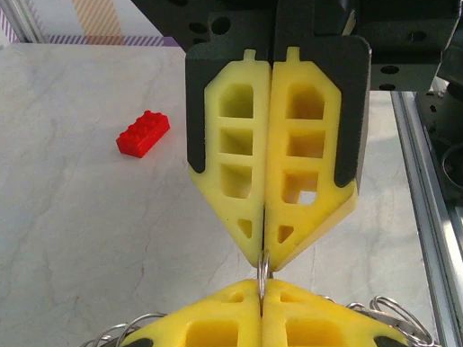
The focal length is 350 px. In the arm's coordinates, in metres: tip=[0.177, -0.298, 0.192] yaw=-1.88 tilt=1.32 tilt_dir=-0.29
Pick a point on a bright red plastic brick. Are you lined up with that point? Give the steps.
Bright red plastic brick: at (135, 141)
Spot straight below the gripper: below the image
Offset right in the image ≈ -0.151 m
Offset up in the image ≈ 0.280 m
Image right, in the arm's axes = (cos(yaw), sin(yaw)) = (cos(-1.88), sin(-1.88)) = (-0.304, -0.953)
Image up, in the arm's axes = (-sin(yaw), cos(yaw)) = (0.953, -0.304)
Move = offset right × image right + offset up × image up = -0.151 × (-0.304, -0.953) + 0.280 × (0.953, -0.304) = (0.313, 0.059) m
New position = tip + move = (0.177, -0.298) + (0.313, 0.059) = (0.490, -0.239) m
Distance to move = √(0.313² + 0.059²) = 0.319 m
Lined up (within 0.02 m)? 0.319 ≥ 0.02, so no
